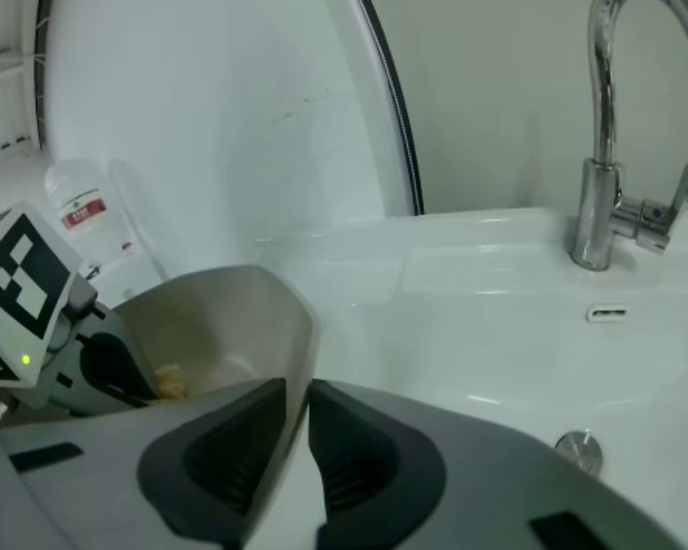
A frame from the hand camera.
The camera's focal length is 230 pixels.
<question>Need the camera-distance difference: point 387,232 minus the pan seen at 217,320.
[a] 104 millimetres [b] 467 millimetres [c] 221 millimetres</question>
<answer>a</answer>
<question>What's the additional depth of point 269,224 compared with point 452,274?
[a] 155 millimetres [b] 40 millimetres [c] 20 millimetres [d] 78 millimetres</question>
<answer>a</answer>
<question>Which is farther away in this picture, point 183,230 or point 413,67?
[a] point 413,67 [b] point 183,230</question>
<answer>b</answer>
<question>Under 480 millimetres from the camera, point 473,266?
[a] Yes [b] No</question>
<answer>a</answer>
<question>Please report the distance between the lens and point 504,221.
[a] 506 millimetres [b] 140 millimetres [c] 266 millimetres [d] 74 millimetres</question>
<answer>c</answer>
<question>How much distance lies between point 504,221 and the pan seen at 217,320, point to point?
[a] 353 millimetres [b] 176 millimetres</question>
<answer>a</answer>
